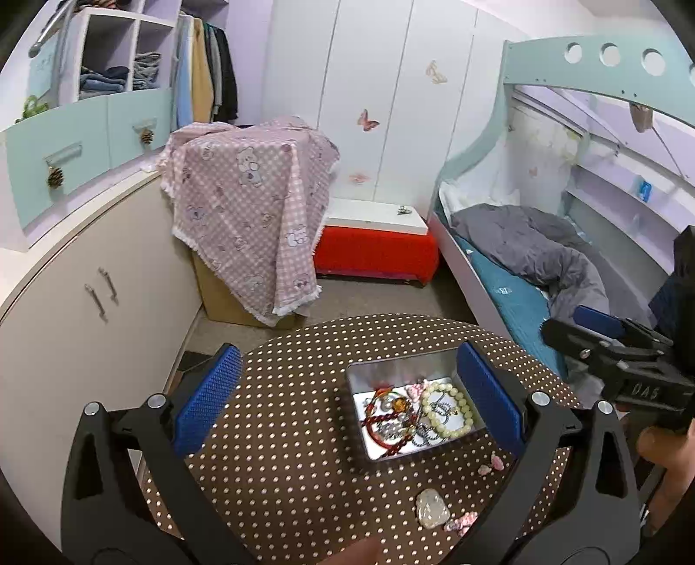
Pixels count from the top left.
- The surface at (503,236) — depth? Give it in inches. Leave out the unit.
= 46.4
- distance camera the surface at (256,106)
Give it in inches. Leave out the unit.
= 46.9
- What's the as-the-crow-flies distance from the surface at (256,106) to the surface at (511,268)? Give it in inches. Leave out the unit.
= 59.7
- The surface at (543,176): how much farther than the surface at (511,268)? Give it in inches. Leave out the unit.
= 17.0
- What's the camera's distance to the surface at (309,124)? Give it in inches. Leave out the unit.
= 52.8
- How far is the surface at (416,355) from where the picture was taken? Give it in inches. Leave out the unit.
= 9.7
- Report the depth value at the surface at (260,290). Give it in inches. Leave out the unit.
= 39.1
